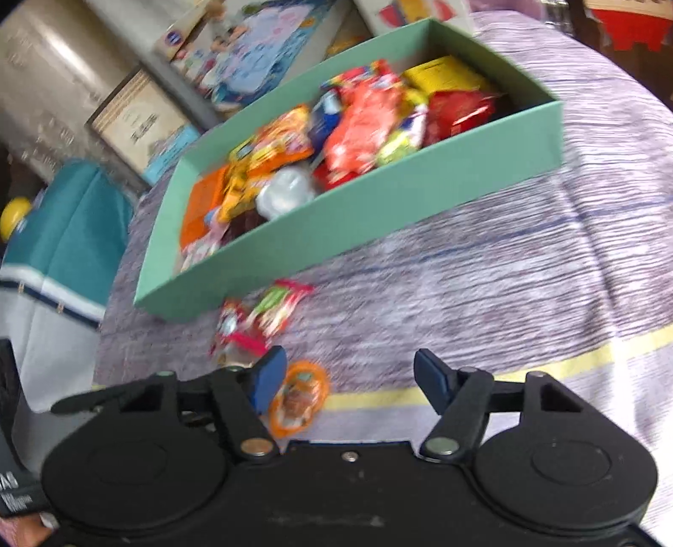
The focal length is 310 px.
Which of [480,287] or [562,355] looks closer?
[562,355]

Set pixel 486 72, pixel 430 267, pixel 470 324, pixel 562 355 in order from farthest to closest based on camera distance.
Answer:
pixel 486 72 → pixel 430 267 → pixel 470 324 → pixel 562 355

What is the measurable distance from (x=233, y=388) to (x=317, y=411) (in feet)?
0.384

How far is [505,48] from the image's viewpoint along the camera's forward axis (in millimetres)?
270

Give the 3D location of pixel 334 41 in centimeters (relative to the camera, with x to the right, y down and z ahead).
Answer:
(-0.7, -37.6, 41.0)

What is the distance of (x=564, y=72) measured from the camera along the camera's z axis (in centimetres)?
21.5

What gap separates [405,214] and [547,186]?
4.20 inches

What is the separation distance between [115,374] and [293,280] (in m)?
0.317

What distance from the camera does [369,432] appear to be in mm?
167

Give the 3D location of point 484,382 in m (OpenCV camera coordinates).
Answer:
(0.043, 0.032, 0.081)

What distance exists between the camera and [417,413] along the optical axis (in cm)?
15.9

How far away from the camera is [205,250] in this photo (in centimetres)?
30.9

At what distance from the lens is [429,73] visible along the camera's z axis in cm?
26.1

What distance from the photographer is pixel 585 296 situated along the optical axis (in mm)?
137

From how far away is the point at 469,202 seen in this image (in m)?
0.205

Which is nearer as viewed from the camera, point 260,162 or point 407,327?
point 407,327

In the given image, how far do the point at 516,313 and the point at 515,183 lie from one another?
9.7cm

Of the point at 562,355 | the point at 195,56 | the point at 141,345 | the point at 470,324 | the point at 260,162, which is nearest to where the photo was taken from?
the point at 562,355

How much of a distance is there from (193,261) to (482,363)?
28.9 cm

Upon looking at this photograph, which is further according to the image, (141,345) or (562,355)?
(141,345)

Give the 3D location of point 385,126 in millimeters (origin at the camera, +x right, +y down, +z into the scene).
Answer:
(42, -129, 253)

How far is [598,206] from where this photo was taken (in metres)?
0.151

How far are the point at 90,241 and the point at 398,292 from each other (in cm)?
60.1
